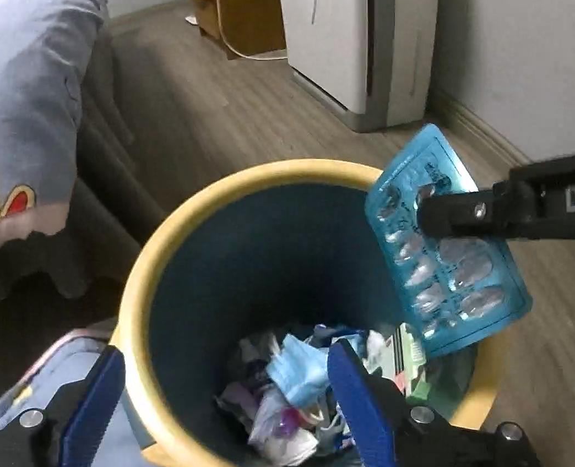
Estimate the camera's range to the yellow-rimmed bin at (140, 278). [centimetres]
21.6 centimetres or so.
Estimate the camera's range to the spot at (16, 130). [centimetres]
16.1 centimetres or so.
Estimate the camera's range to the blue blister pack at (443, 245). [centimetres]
14.5 centimetres or so.
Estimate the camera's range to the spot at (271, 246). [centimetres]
32.4 centimetres or so.
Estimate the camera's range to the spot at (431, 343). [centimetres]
15.3 centimetres or so.
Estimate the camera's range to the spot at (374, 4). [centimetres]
55.0 centimetres or so.
